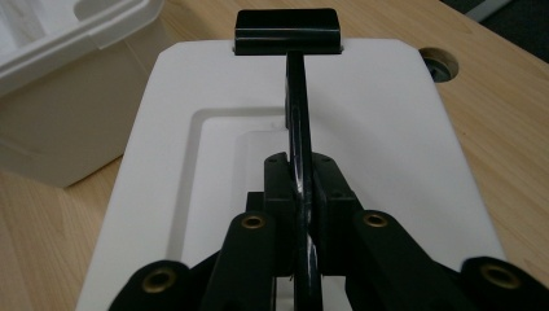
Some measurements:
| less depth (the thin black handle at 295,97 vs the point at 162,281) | The point at 162,281. |
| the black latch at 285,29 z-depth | 13 centimeters. |
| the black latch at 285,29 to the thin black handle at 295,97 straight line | 5 centimeters. |
